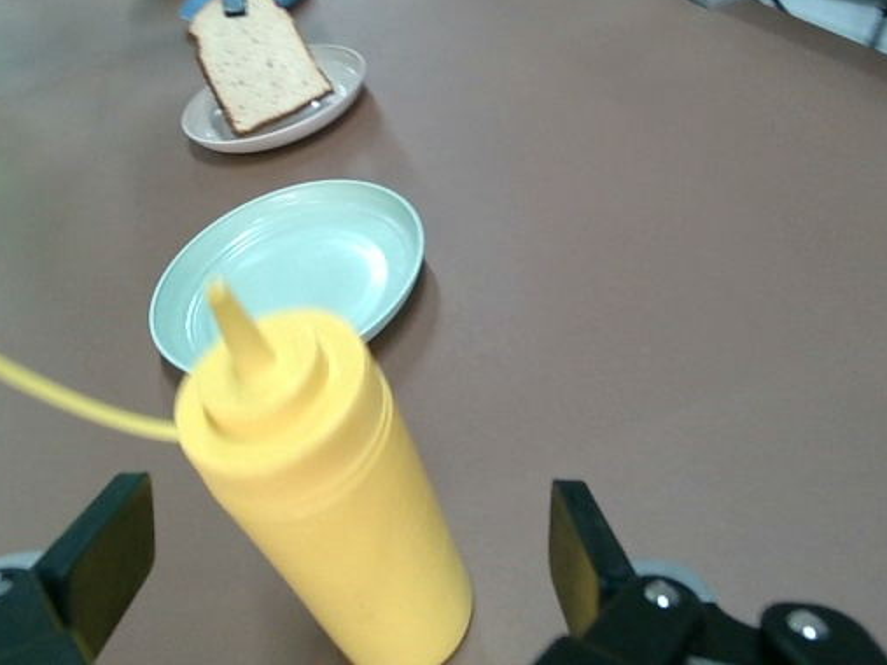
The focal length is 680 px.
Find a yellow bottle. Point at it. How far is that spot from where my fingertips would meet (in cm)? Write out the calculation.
Where the fingertips would meet: pixel (358, 494), depth ≈ 16.4 cm
Yellow bottle: pixel (322, 471), depth ≈ 19.2 cm
Forward = object depth − fingertip depth = 19.2 − 16.4 = 2.8 cm
Right of the fingertips ≈ -1.2 cm
Down from the fingertips ≈ 0.4 cm
Straight-line distance = √(forward² + right² + down²) = √(2.8² + (-1.2)² + 0.4²) = 3.1 cm
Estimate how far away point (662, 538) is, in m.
0.296
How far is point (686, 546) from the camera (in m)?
0.290
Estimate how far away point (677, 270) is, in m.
0.413
